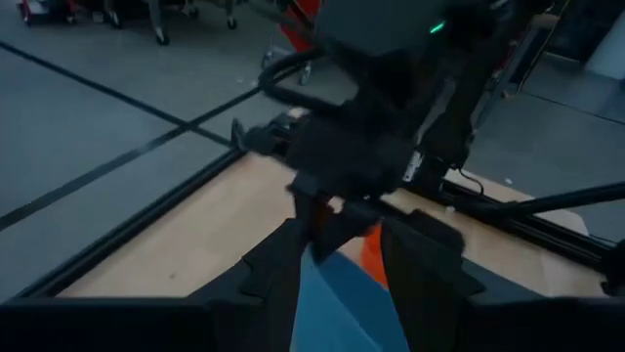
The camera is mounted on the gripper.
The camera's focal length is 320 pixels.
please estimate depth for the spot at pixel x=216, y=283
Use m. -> ~0.06 m
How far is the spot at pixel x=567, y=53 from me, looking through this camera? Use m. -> ~4.24 m
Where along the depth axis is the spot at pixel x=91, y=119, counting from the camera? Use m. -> ~1.83 m
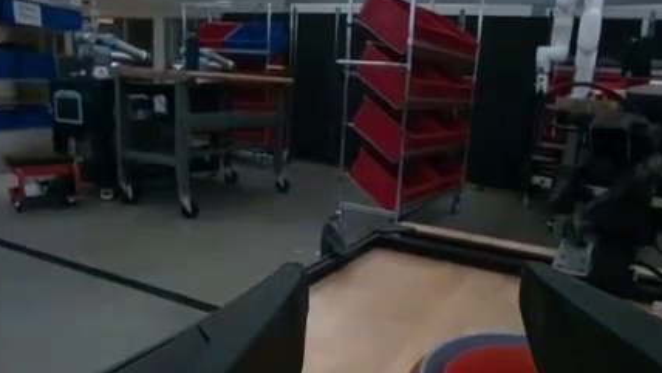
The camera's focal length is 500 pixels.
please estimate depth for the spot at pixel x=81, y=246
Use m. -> ~2.79 m
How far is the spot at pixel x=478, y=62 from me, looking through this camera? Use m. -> ~3.73 m
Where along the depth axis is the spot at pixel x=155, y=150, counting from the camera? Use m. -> ~3.68 m
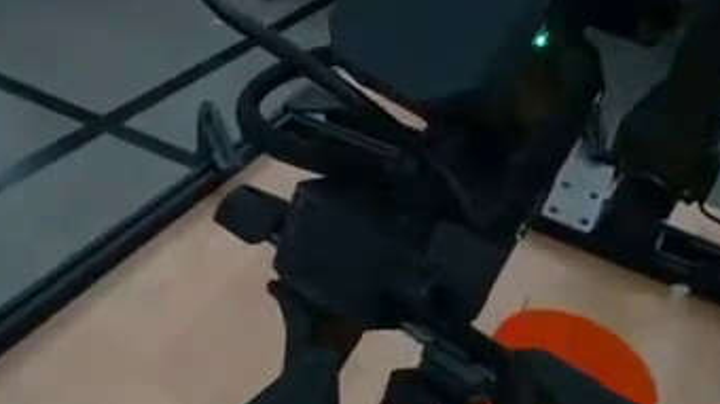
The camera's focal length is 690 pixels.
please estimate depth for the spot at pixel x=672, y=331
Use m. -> ~0.59 m
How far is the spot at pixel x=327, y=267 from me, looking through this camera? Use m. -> ~0.23 m
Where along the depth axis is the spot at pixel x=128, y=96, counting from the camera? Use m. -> ~2.15 m
